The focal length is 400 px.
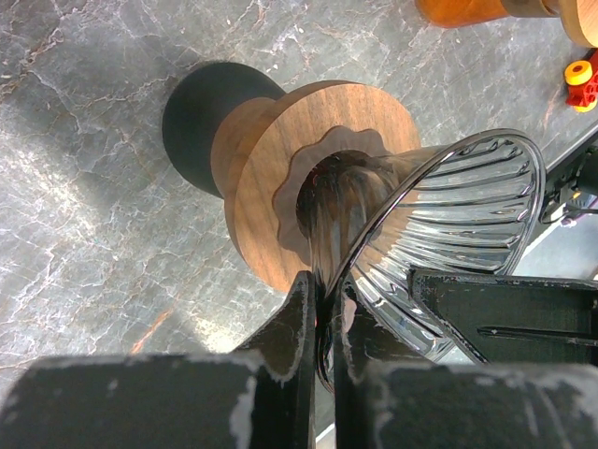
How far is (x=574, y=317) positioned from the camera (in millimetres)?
158

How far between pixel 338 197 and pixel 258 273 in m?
0.050

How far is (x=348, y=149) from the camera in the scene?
6.68 inches

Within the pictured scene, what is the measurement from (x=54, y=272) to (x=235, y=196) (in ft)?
0.612

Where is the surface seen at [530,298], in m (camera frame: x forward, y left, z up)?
(0.163, -0.098, -0.032)

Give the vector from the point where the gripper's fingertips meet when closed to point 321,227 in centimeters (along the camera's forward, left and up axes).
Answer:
(0.3, 0.1, 1.8)

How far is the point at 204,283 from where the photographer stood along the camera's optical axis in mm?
337

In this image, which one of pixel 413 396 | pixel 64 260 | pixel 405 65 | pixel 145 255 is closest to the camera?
pixel 413 396

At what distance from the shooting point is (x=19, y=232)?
0.258 meters

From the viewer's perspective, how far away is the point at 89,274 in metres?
0.289

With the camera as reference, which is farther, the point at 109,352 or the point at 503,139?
the point at 109,352

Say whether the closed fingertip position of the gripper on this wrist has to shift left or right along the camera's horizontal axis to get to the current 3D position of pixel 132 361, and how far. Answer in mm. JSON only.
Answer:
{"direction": "left", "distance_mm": 24}

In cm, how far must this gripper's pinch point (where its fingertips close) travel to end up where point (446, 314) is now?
6.3

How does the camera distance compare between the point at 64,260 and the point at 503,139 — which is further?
the point at 64,260

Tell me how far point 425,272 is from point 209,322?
0.231 metres

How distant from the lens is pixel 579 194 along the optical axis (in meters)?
0.596

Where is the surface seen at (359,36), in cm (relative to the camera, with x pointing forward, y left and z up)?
(31.2, -4.8, 14.7)

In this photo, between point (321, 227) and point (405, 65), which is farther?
point (405, 65)

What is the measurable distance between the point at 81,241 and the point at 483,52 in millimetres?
387

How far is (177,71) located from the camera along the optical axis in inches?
10.36

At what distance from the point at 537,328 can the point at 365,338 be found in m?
0.119

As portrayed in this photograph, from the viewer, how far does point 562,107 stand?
1.593ft

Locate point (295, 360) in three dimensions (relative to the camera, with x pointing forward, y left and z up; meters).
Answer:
(0.071, 0.000, -0.024)

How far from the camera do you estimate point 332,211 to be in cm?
14.8

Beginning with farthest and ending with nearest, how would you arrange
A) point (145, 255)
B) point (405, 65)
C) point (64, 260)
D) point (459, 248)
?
point (405, 65), point (145, 255), point (64, 260), point (459, 248)

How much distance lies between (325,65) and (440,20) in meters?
0.111

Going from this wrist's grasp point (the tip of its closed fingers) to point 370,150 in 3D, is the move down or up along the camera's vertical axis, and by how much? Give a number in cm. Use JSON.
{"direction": "up", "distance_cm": 5.2}
